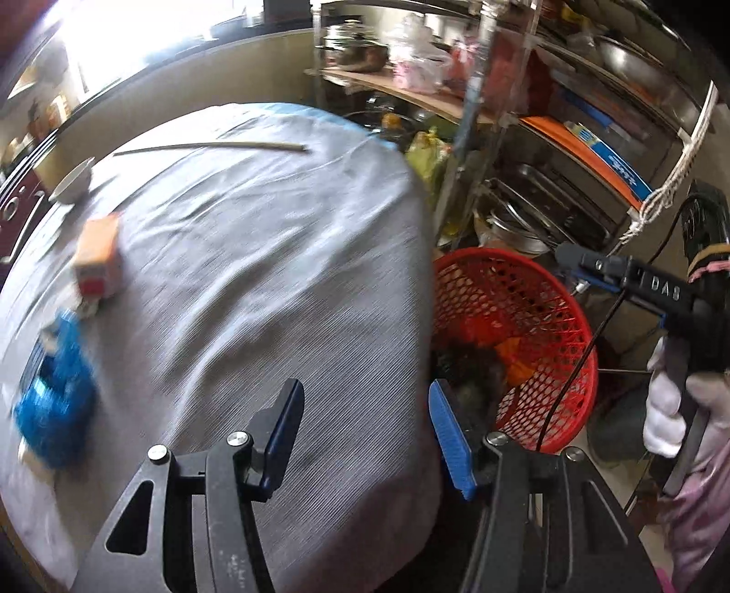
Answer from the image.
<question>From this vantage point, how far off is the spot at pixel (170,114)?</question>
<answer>87.1 cm</answer>
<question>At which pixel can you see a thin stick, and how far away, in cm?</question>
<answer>(254,145), 31.8 cm</answer>
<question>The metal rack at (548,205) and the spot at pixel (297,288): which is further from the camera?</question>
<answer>the metal rack at (548,205)</answer>
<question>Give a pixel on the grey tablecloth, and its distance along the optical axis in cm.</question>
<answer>(274,274), 21.1 cm</answer>
